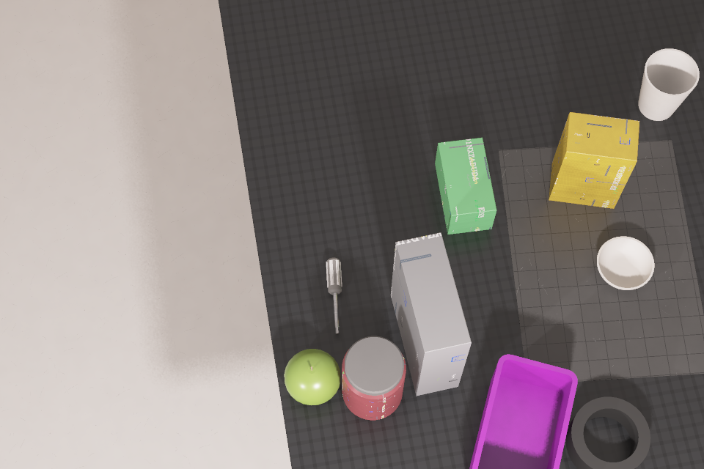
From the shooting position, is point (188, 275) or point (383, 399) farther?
point (188, 275)

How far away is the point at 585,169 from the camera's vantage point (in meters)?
1.80

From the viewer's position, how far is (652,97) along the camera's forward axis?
6.249ft

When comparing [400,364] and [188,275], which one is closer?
[400,364]

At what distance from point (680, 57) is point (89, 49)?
1.67 metres

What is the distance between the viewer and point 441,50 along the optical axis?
2019 mm

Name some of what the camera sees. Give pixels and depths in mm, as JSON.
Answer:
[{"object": "box", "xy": [429, 314], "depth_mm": 1625}, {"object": "screwdriver", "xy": [334, 285], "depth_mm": 1842}]

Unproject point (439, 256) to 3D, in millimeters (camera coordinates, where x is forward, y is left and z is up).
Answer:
(1656, -116, -29)

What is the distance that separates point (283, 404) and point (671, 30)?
876 millimetres

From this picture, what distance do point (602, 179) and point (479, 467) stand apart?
452 mm

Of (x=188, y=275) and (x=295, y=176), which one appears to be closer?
(x=295, y=176)

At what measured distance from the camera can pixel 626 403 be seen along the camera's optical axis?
1747 mm

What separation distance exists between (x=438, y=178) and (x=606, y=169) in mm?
266

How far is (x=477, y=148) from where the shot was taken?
1.87 meters

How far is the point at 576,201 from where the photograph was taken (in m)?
1.91

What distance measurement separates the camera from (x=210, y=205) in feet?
9.68

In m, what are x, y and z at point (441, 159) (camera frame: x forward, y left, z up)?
(1.864, -0.132, 0.112)

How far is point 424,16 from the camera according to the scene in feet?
6.70
